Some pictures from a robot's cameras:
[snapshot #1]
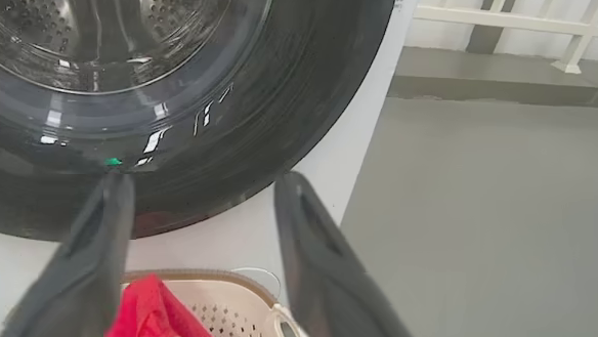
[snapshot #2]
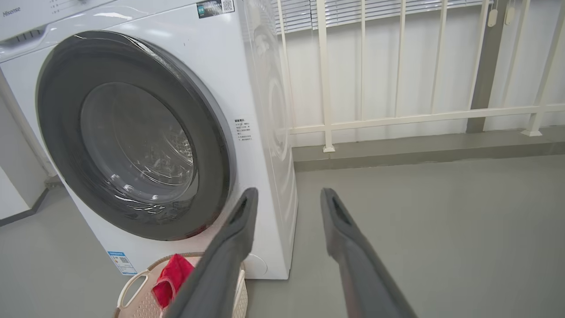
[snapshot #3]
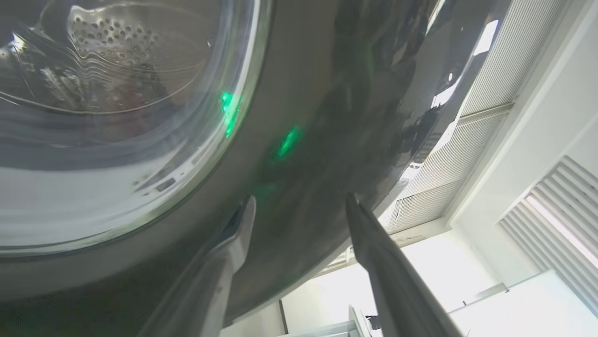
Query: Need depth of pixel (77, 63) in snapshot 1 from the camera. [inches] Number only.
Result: 17
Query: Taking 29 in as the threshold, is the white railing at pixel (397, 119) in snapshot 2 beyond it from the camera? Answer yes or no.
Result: yes
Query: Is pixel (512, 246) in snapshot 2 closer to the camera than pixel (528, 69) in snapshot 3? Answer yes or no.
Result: yes
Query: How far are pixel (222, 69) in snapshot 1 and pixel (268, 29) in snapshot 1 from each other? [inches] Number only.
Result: 2
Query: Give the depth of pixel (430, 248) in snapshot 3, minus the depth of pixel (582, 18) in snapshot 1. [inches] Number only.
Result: 31
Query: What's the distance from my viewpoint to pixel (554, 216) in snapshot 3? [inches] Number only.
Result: 68
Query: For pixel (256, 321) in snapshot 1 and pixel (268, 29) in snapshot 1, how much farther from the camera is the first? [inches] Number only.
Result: 6
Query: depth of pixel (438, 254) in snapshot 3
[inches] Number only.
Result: 97
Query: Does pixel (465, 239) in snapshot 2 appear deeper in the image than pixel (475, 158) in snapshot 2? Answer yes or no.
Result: no
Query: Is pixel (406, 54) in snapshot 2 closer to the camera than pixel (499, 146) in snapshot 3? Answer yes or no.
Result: yes
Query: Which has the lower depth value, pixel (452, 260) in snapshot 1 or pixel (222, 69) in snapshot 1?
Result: pixel (222, 69) in snapshot 1
